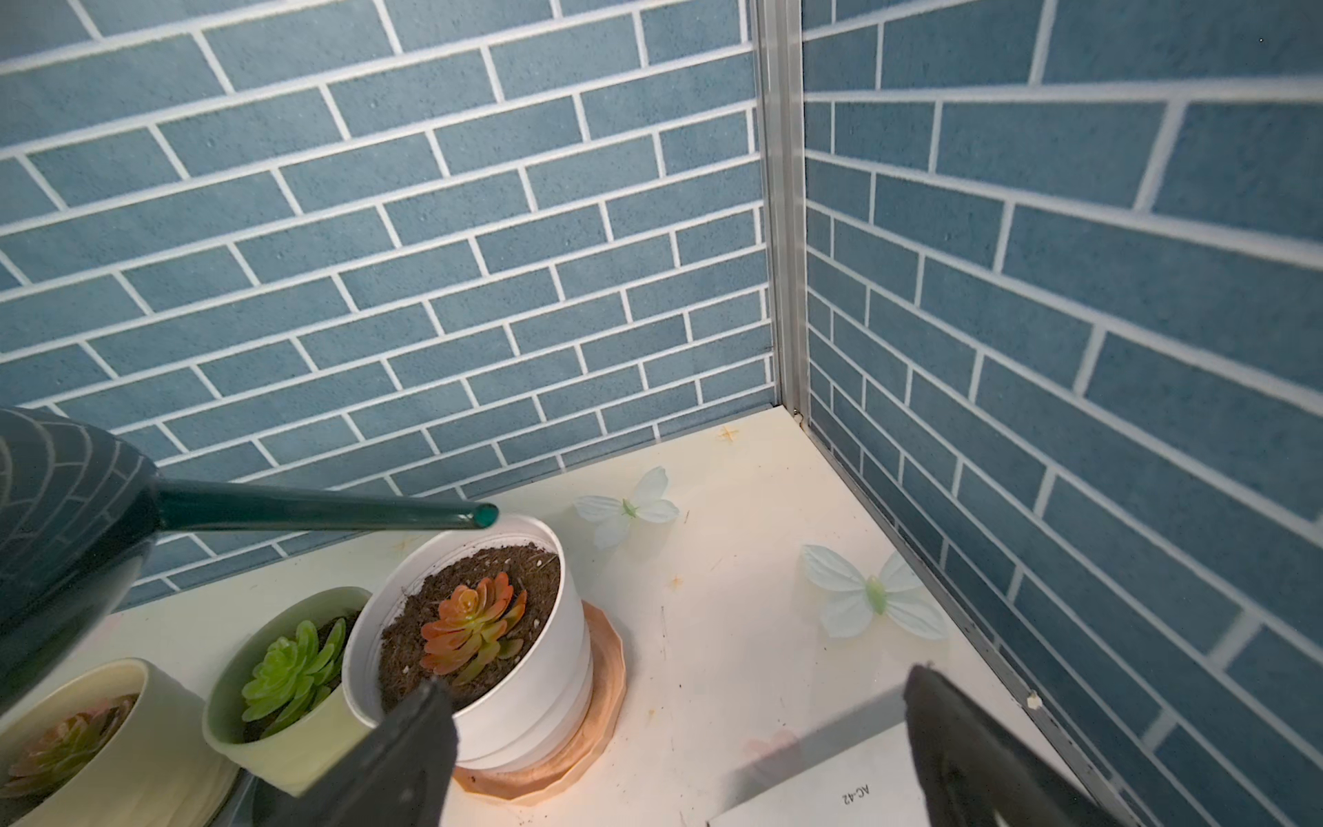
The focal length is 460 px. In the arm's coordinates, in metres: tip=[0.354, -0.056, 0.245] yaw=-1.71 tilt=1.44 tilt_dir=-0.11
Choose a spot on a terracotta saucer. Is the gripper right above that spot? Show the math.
Terracotta saucer: pixel (608, 690)
Going straight down, the gripper lands: below the image
Gap right in the image ≈ -0.091 m
Gap up in the image ≈ 0.128 m
Image right, in the arm's axes = (cos(yaw), sin(yaw)) = (cos(-1.71), sin(-1.71)) = (-0.139, -0.990)
Image up, in the arm's axes = (-sin(yaw), cos(yaw)) = (0.990, -0.139)
Move = gap right × image right + gap up × image up = -0.091 × (-0.139, -0.990) + 0.128 × (0.990, -0.139) = (0.139, 0.072) m
Target = tip + move = (0.354, -0.056) + (0.139, 0.072) = (0.493, 0.016) m
Length of the move = √(0.139² + 0.072²) = 0.157 m
Lined up (within 0.02 m)? 0.157 ≥ 0.02, so no
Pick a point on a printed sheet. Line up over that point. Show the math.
Printed sheet: pixel (823, 788)
Going straight down, the gripper lands: below the image
Gap right in the image ≈ 0.041 m
Gap up in the image ≈ 0.053 m
Image right, in the arm's axes = (cos(yaw), sin(yaw)) = (cos(-1.71), sin(-1.71)) = (-0.139, -0.990)
Image up, in the arm's axes = (-sin(yaw), cos(yaw)) = (0.990, -0.139)
Move = gap right × image right + gap up × image up = 0.041 × (-0.139, -0.990) + 0.053 × (0.990, -0.139) = (0.047, -0.048) m
Target = tip + move = (0.354, -0.056) + (0.047, -0.048) = (0.401, -0.104) m
Length of the move = √(0.047² + (-0.048)²) = 0.067 m
Lined up to begin with (within 0.02 m)? 0.067 ≥ 0.02, so no
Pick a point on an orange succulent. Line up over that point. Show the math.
Orange succulent: pixel (469, 626)
Going straight down, the gripper lands: below the image
Gap right in the image ≈ -0.148 m
Gap up in the image ≈ 0.118 m
Image right, in the arm's axes = (cos(yaw), sin(yaw)) = (cos(-1.71), sin(-1.71)) = (-0.139, -0.990)
Image up, in the arm's axes = (-sin(yaw), cos(yaw)) = (0.990, -0.139)
Move = gap right × image right + gap up × image up = -0.148 × (-0.139, -0.990) + 0.118 × (0.990, -0.139) = (0.137, 0.130) m
Target = tip + move = (0.354, -0.056) + (0.137, 0.130) = (0.491, 0.074) m
Length of the move = √(0.137² + 0.130²) = 0.189 m
Lined up to begin with (within 0.02 m)? 0.189 ≥ 0.02, so no
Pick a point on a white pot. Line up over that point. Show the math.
White pot: pixel (545, 687)
Going straight down, the gripper lands: below the image
Gap right in the image ≈ -0.099 m
Gap up in the image ≈ 0.088 m
Image right, in the arm's axes = (cos(yaw), sin(yaw)) = (cos(-1.71), sin(-1.71)) = (-0.139, -0.990)
Image up, in the arm's axes = (-sin(yaw), cos(yaw)) = (0.990, -0.139)
Move = gap right × image right + gap up × image up = -0.099 × (-0.139, -0.990) + 0.088 × (0.990, -0.139) = (0.101, 0.086) m
Target = tip + move = (0.354, -0.056) + (0.101, 0.086) = (0.455, 0.030) m
Length of the move = √(0.101² + 0.086²) = 0.133 m
Lined up to begin with (within 0.02 m)? 0.133 ≥ 0.02, so no
